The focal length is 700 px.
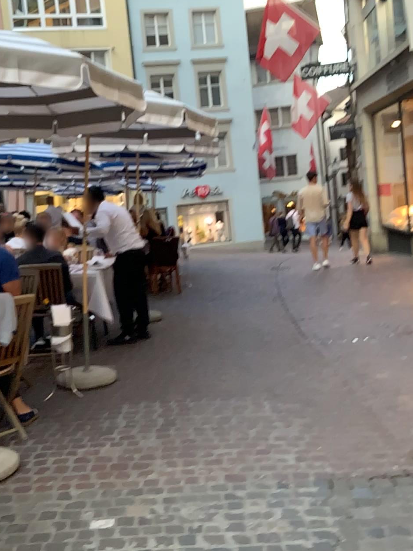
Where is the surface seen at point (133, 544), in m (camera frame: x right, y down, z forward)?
(-0.29, 1.06, 2.86)

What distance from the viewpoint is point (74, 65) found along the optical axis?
9.43ft

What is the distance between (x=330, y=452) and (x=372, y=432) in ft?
1.24

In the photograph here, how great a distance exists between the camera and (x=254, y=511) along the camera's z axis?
3110 mm

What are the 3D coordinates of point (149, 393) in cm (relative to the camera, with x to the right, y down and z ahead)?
(-39, 80, 482)

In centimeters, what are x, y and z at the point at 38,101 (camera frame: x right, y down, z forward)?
(-106, -109, 429)

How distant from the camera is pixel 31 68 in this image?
2801 mm

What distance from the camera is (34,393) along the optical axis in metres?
4.94

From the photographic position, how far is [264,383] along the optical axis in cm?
492

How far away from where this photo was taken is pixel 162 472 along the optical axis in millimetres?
3585

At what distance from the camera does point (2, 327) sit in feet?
12.8

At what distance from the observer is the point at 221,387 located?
193 inches

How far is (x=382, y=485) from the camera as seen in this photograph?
3.36 meters
